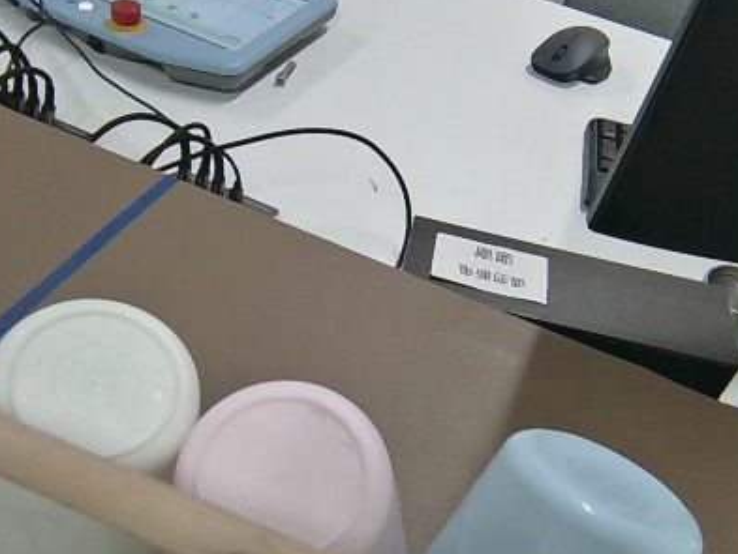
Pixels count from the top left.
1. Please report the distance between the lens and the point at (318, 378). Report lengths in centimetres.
Around 45 cm.
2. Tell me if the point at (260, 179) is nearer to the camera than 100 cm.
Yes
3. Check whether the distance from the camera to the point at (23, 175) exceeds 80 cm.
No
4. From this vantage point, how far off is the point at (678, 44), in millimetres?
That's 441 mm.
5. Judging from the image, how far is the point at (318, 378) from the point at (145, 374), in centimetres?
~22 cm
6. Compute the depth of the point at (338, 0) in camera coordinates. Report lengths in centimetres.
Somewhere near 102 cm.
